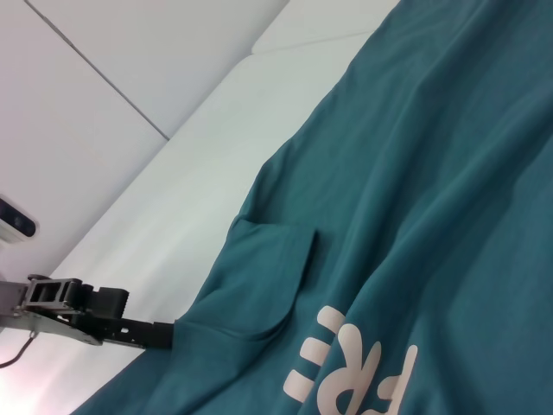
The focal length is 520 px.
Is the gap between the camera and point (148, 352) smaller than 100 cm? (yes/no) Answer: Yes.
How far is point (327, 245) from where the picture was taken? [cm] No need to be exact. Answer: 37 cm.
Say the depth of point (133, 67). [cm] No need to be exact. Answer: 76 cm.
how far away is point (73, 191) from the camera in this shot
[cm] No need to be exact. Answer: 75 cm.
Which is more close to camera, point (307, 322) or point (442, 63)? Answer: Point (307, 322).
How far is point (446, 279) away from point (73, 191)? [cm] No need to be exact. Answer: 60 cm.
